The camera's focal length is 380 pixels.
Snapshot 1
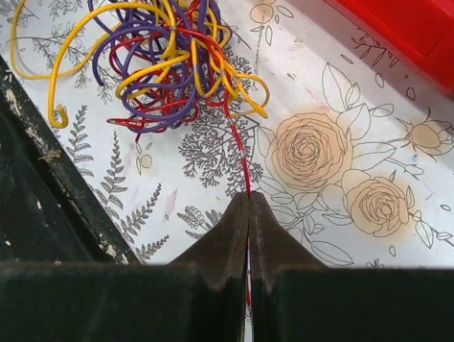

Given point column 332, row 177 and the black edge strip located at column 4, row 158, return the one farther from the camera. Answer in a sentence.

Between point column 332, row 177 and the black edge strip located at column 4, row 158, the one lying at greater depth is the black edge strip located at column 4, row 158.

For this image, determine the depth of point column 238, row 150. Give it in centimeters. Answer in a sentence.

The distance between the lens and point column 238, row 150 is 19.4 centimeters.

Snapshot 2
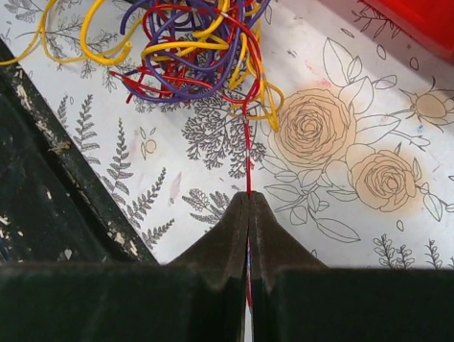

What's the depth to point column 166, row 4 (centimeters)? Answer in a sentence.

The depth of point column 166, row 4 is 15.3 centimeters.

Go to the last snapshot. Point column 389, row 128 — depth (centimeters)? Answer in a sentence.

The estimated depth of point column 389, row 128 from the camera is 16.3 centimeters.

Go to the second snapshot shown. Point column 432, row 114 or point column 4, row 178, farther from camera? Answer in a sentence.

In terms of distance to the camera, between point column 432, row 114 and point column 4, row 178 the larger belongs to point column 4, row 178.

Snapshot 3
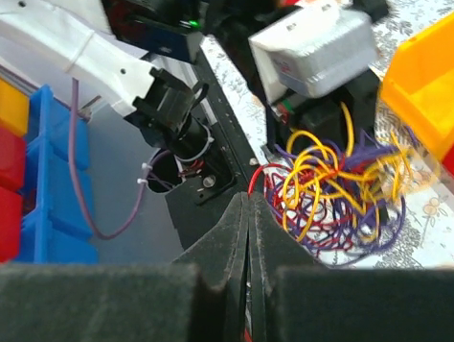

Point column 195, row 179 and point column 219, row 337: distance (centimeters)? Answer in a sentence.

Measured point to point, point column 195, row 179 and point column 219, row 337 are 51.2 centimeters apart.

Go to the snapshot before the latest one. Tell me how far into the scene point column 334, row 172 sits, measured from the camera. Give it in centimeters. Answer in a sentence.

Point column 334, row 172 appears at a camera distance of 17.2 centimeters.

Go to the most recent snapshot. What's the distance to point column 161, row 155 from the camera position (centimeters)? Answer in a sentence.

From the lens, point column 161, row 155 is about 63.2 centimeters away.

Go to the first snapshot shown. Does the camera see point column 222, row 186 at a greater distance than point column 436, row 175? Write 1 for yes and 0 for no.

1

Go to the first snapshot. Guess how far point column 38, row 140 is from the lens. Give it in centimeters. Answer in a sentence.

The picture puts point column 38, row 140 at a depth of 26.2 centimeters.

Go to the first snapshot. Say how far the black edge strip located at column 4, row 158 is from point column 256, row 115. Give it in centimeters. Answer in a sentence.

A string stretched from the black edge strip located at column 4, row 158 to point column 256, row 115 would measure 17.8 centimeters.

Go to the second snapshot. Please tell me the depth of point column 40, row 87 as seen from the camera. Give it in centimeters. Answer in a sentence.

Point column 40, row 87 sits 25.3 centimeters from the camera.

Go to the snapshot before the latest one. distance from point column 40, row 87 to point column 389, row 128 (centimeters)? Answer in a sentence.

The vector from point column 40, row 87 to point column 389, row 128 has a length of 21.8 centimeters.

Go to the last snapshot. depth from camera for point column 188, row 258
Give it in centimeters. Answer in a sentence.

From where the picture was taken, point column 188, row 258 is about 8.4 centimeters away.

